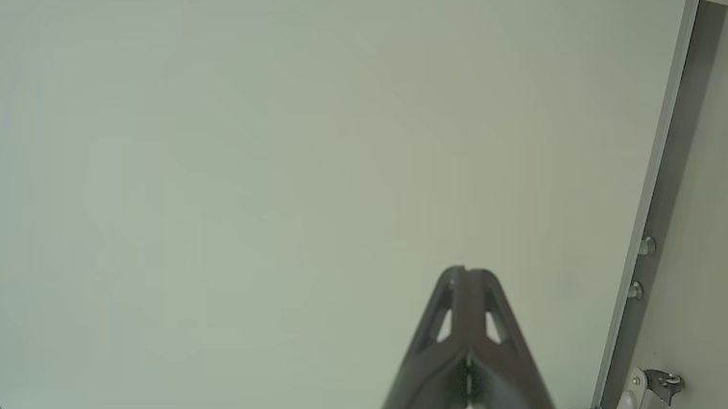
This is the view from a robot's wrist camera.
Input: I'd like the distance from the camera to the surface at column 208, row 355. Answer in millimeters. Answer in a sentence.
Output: Measured from the camera, the surface at column 208, row 355 is 869 mm away.
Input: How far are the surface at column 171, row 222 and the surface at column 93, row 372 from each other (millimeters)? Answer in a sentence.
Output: A straight line from the surface at column 171, row 222 to the surface at column 93, row 372 would be 348 mm long.
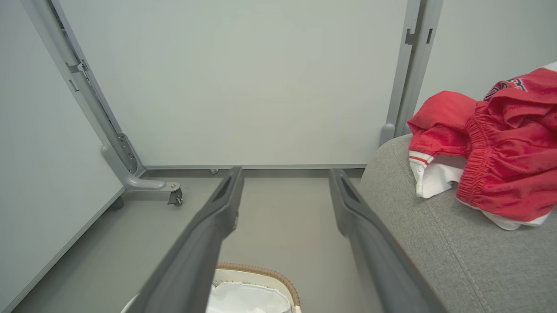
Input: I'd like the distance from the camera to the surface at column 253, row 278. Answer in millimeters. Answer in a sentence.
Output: Measured from the camera, the surface at column 253, row 278 is 447 mm away.
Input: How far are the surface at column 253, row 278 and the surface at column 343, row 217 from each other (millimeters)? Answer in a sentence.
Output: A straight line from the surface at column 253, row 278 to the surface at column 343, row 217 would be 427 mm long.
